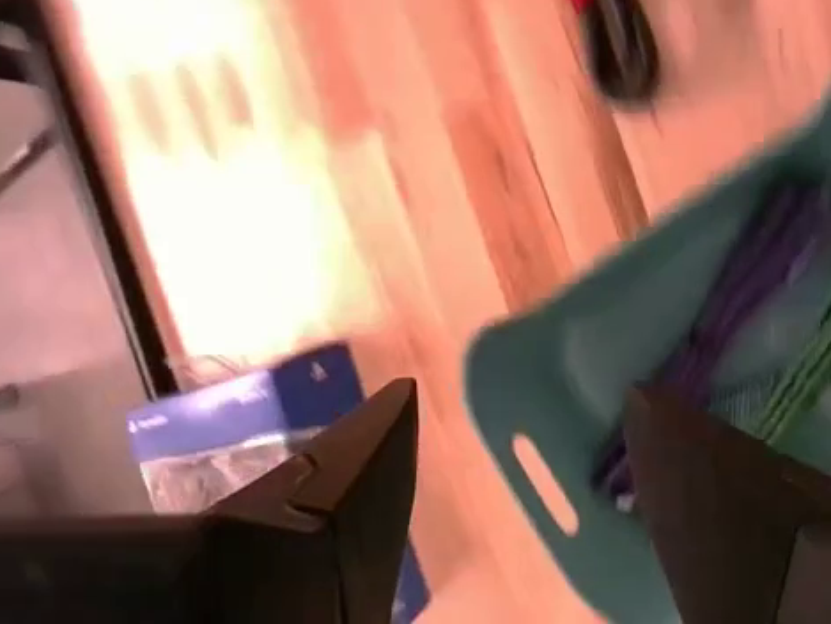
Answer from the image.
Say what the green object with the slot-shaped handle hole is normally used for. Holding and carrying things
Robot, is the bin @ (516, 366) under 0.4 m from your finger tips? Yes
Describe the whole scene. A blurry view looks down on a wooden surface with a bright patch of glare, between two dark gripper fingers. A green container holding purple and green bundles is on the right, and a blue and white package or printed item lies at the lower left. Part of a dark looped object with a bit of red shows at the top.
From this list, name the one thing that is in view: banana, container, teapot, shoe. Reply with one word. Container
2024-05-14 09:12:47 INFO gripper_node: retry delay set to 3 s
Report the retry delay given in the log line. 3 s
